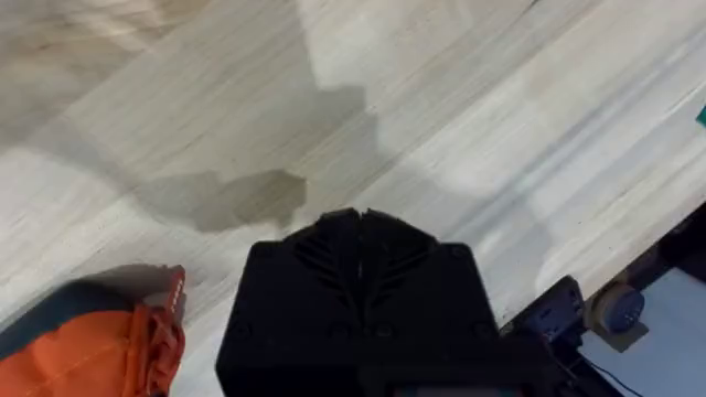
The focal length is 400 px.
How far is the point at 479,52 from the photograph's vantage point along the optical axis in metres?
0.251

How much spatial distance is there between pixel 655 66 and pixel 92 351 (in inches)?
16.72

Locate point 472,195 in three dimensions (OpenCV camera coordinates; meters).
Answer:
(0.087, 0.002, 0.304)

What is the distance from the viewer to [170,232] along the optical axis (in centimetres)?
22.2

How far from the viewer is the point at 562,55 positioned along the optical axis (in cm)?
27.9

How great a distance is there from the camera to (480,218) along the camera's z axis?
32.0cm

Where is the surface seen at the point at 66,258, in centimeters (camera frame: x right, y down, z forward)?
(-14.8, 3.4, 20.5)

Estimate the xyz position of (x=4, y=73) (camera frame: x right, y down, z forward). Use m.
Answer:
(-0.143, -0.049, 0.164)

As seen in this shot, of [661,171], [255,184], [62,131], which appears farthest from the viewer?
[661,171]

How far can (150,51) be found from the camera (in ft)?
0.592

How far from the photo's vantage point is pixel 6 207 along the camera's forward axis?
0.185 m

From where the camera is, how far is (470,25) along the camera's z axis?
0.240 metres

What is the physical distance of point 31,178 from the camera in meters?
0.184

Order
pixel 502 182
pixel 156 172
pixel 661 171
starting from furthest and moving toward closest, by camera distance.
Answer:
pixel 661 171 > pixel 502 182 > pixel 156 172

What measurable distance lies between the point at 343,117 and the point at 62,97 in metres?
0.133

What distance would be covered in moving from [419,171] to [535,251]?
0.560 ft

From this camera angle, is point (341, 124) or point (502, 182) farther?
point (502, 182)

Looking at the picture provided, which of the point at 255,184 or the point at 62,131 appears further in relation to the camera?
the point at 255,184

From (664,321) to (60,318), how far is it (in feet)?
8.392

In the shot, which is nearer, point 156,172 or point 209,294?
point 156,172

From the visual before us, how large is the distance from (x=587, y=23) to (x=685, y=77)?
144 mm

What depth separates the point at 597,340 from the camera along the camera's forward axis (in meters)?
2.163

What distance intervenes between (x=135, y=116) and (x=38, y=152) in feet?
0.143
